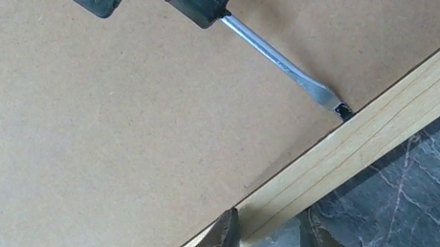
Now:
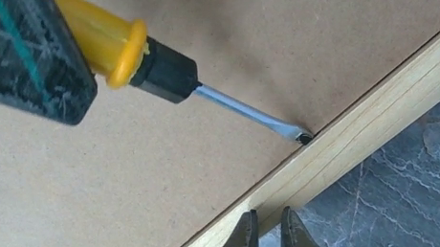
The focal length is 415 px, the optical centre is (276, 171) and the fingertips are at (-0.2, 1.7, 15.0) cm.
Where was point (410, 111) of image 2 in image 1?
out of view
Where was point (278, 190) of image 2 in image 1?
[311, 168]
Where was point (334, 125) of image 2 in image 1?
[377, 100]
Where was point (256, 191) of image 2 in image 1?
[288, 169]
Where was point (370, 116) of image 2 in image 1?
[417, 90]
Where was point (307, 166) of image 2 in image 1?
[344, 142]
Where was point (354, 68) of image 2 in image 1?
[404, 40]
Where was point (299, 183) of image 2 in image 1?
[334, 161]
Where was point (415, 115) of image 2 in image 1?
out of view
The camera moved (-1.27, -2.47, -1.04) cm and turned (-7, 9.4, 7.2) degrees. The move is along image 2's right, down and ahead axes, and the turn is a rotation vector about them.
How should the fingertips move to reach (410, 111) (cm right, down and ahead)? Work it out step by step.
Same point in image 1: out of view, so can't triangulate
Depth by eye ~ 13.0 cm
Right of the camera = (x - centre x) * depth / focal length = (410 - 276) * 13.0 / 415 = 4.2 cm
Down from the camera = (y - centre y) * depth / focal length = (111 - 171) * 13.0 / 415 = -1.9 cm
From the fingertips = (right, down, depth) - fingertips = (4.2, -1.9, 13.0) - (-0.2, 1.7, 15.0) = (4.4, -3.6, -2.0) cm
Is that point where the fingertips would close? no
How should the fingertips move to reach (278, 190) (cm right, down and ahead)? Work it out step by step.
Same point in image 1: (311, 168)
Lens distortion: small
With the camera's turn undone = (311, 168) rotated by (7, -9.4, -7.2) degrees = (239, 117)
Parallax in y = 117 - 190 = -73 px
Pixels from centre = 117 - 171 = -54 px
Depth = (focal length * move down - pixels from centre * move ahead) / parallax = (415 * (-2.47) - (-54) * (-1.04)) / (-73) = (-1025.05 - 56.16) / (-73) = -1081.21 / (-73) = 14.8 cm
Right of the camera = (x - centre x) * depth / focal length = (278 - 276) * 14.8 / 415 = 0.1 cm
Down from the camera = (y - centre y) * depth / focal length = (190 - 171) * 14.8 / 415 = 0.7 cm
From the fingertips = (right, down, depth) - fingertips = (0.1, 0.7, 14.8) - (-0.2, 1.7, 15.0) = (0.3, -1.0, -0.2) cm
Is that point where the fingertips would close? maybe
